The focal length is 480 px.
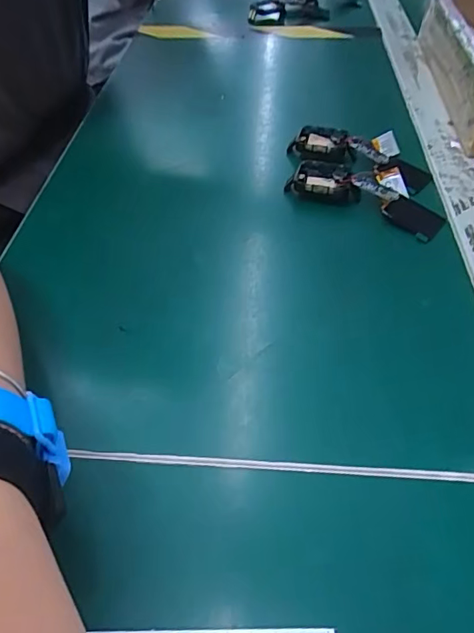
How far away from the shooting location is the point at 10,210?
0.539 metres

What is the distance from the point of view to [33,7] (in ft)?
1.338

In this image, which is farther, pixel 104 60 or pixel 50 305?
pixel 104 60

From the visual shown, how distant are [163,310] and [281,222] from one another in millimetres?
166

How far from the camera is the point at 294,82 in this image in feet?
2.342

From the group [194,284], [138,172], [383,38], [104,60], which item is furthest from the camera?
[104,60]

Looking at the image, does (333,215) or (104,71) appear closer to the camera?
(333,215)

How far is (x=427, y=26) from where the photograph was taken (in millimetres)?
523

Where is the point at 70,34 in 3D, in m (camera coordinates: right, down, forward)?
(-0.158, -0.268, 0.460)

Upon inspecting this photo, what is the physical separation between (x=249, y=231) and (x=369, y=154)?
0.393 ft

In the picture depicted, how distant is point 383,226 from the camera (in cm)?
34.0

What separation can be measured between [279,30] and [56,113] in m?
0.290

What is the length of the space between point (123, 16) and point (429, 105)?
848 mm

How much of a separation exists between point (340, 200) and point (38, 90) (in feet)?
1.107

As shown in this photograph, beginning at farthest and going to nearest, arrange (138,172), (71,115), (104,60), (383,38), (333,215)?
(104,60) → (383,38) → (71,115) → (138,172) → (333,215)

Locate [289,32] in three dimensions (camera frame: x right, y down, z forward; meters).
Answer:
(0.064, -0.347, 0.594)

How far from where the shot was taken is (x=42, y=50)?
446 millimetres

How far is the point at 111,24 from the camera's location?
41.78 inches

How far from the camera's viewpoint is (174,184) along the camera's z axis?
1.409 ft

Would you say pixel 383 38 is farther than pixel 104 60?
No

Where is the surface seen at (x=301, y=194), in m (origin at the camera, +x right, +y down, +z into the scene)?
(0.047, -0.089, 0.355)

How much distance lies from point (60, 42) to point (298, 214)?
0.941 ft

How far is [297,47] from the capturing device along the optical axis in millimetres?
618
